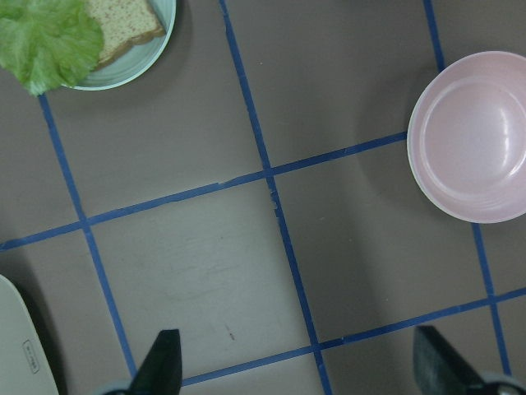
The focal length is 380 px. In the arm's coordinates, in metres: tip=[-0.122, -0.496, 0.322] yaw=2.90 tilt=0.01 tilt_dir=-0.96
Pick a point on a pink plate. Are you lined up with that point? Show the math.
Pink plate: pixel (466, 133)
Spot straight below the gripper: (276, 218)
Error right in the picture ≈ 0.235 m
Error up in the picture ≈ 0.103 m
Picture right, in the arm's axes = (cos(yaw), sin(yaw)) = (cos(2.90), sin(2.90)) = (-0.971, 0.239)
Picture up, in the arm's axes = (-sin(yaw), cos(yaw)) = (-0.239, -0.971)
Move = error right * picture right + error up * picture up = 0.235 * (-0.971, 0.239) + 0.103 * (-0.239, -0.971) = (-0.253, -0.044) m
Target = tip + move = (-0.122, -0.496) + (-0.253, -0.044) = (-0.375, -0.540) m
Distance to move = sqrt((-0.253)^2 + (-0.044)^2) = 0.257 m
Lined up (within 0.02 m)? 0.257 >= 0.02, so no
